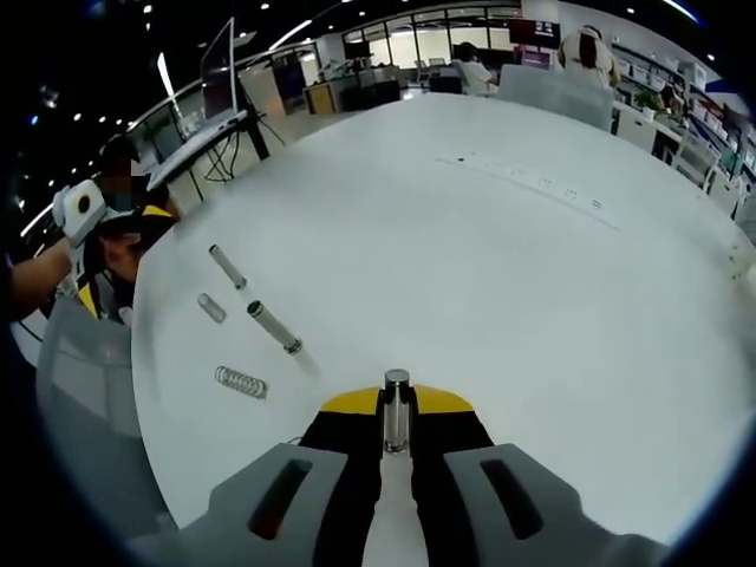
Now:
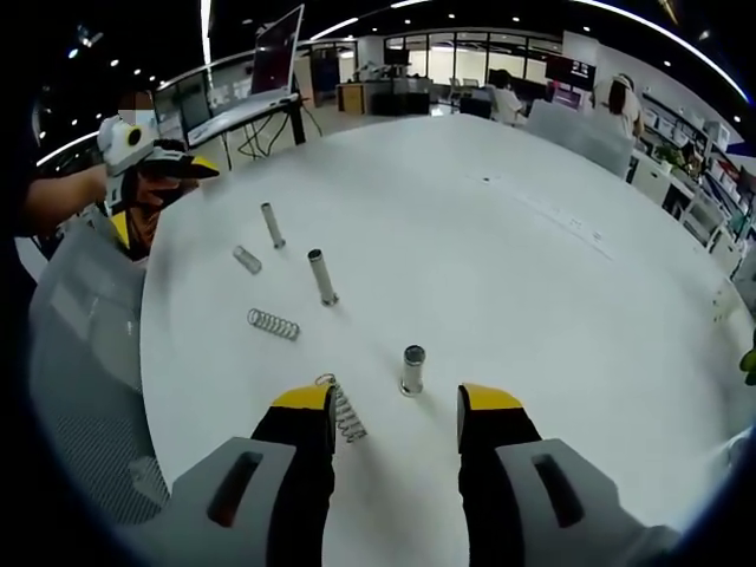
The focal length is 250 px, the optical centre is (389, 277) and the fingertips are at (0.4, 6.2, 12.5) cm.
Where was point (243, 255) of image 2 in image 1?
[208, 304]
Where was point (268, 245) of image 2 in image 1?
[230, 287]
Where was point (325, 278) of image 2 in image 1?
[279, 327]
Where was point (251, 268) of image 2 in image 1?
[216, 318]
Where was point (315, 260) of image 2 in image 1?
[257, 314]
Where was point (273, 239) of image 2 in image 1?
[232, 280]
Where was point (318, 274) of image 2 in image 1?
[268, 326]
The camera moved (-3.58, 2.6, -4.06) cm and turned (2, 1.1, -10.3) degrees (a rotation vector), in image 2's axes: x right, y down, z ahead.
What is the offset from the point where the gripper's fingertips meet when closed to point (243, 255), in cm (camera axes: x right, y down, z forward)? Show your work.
In image 1: (208, 304)
Lens distortion: too large to triangulate
Estimated depth ≈ 26.3 cm
Right of the camera ≈ -17.4 cm
Down from the camera ≈ -2.6 cm
Offset = (right, down, depth) - fingertips = (-17.4, -2.6, 26.3) - (0.4, 6.2, 12.5) = (-17.8, -8.8, 13.8) cm
If I closed now, would that point be between the fingertips? no
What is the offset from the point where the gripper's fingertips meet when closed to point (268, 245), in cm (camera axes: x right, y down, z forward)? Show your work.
In image 1: (230, 287)
Lens distortion: too large to triangulate
Estimated depth ≈ 28.7 cm
Right of the camera ≈ -15.1 cm
Down from the camera ≈ -4.1 cm
Offset = (right, down, depth) - fingertips = (-15.1, -4.1, 28.7) - (0.4, 6.2, 12.5) = (-15.5, -10.3, 16.2) cm
If I closed now, would that point be between the fingertips? no
